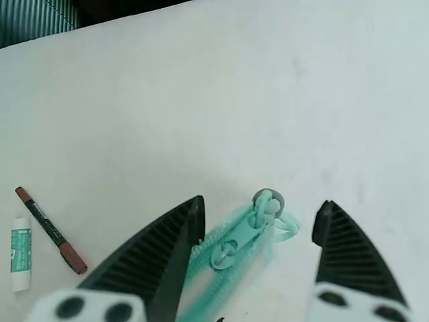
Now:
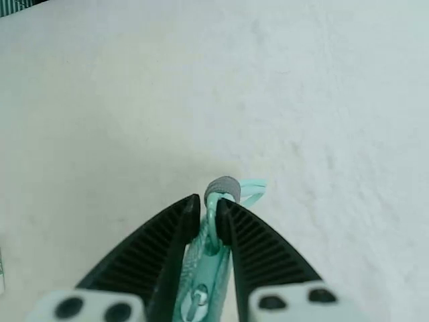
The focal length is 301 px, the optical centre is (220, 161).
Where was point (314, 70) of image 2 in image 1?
[347, 107]
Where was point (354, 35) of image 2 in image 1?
[386, 78]
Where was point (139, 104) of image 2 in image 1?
[180, 123]
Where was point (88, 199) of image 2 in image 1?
[122, 207]
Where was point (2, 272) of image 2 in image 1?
[30, 268]
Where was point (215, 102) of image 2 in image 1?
[251, 128]
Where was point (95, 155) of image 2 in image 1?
[133, 166]
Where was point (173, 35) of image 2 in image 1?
[218, 65]
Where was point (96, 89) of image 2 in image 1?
[142, 107]
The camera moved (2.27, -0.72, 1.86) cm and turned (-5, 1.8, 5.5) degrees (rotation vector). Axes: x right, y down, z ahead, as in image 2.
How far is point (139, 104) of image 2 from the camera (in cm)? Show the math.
Same point in image 1: (180, 123)
Lens distortion: small
With the camera's turn undone = (180, 123) rotated by (5, -1.8, -5.5) degrees = (165, 100)
Disparity in x = 165 − 139 = 26 px
Pixels from centre = 165 − 220 = -55 px
Depth = (focal length × move right − pixels from centre × move ahead) / disparity = (301 × 2.27 − (-55) × 1.86) / 26 = (683.27 − (-102.3)) / 26 = 785.57 / 26 = 30.2 cm
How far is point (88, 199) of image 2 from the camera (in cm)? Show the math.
Same point in image 1: (122, 207)
Lens distortion: small
With the camera's turn undone = (122, 207) rotated by (5, -1.8, -5.5) degrees = (116, 190)
Disparity in x = 116 − 88 = 28 px
Pixels from centre = 116 − 220 = -104 px
Depth = (focal length × move right − pixels from centre × move ahead) / disparity = (301 × 2.27 − (-104) × 1.86) / 28 = (683.27 − (-193.44)) / 28 = 876.71 / 28 = 31.3 cm
